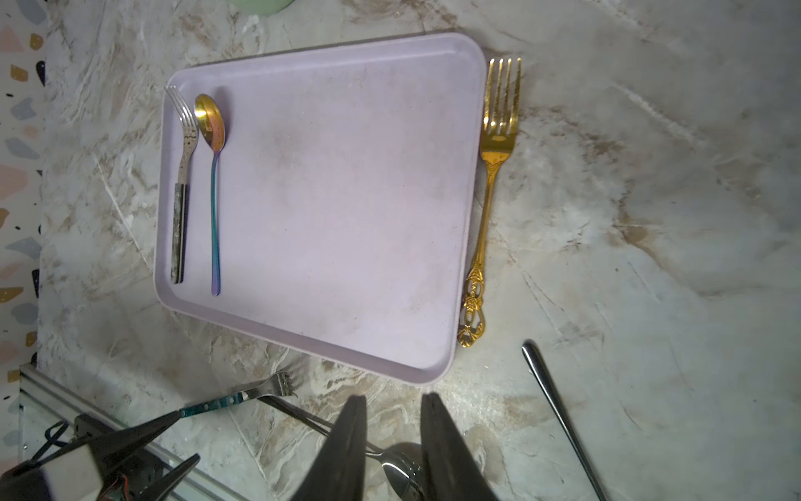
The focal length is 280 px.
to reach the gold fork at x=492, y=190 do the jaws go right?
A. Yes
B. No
A. Yes
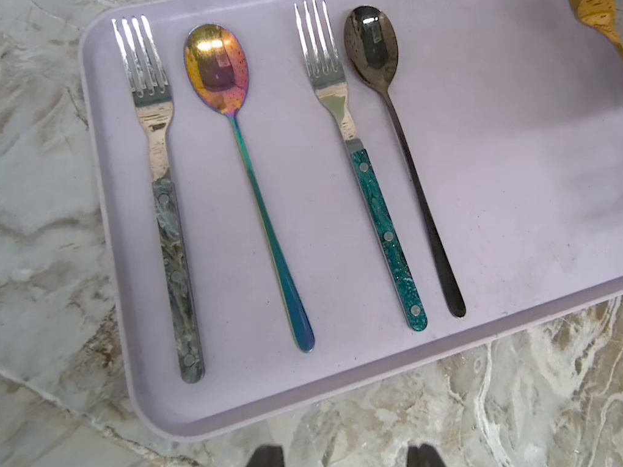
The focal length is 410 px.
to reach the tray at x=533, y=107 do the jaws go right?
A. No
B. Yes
B. Yes
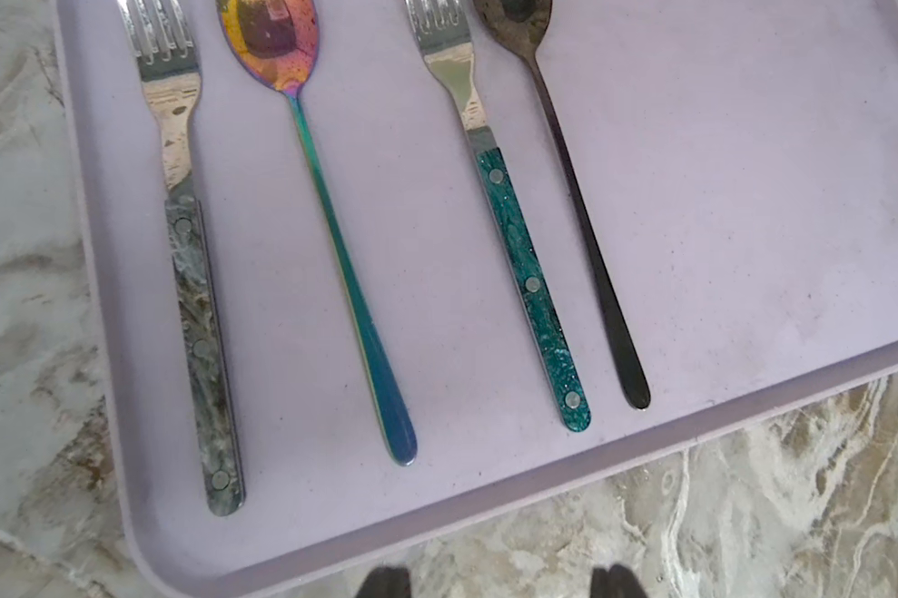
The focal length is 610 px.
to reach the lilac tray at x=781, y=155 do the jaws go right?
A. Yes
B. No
A. Yes
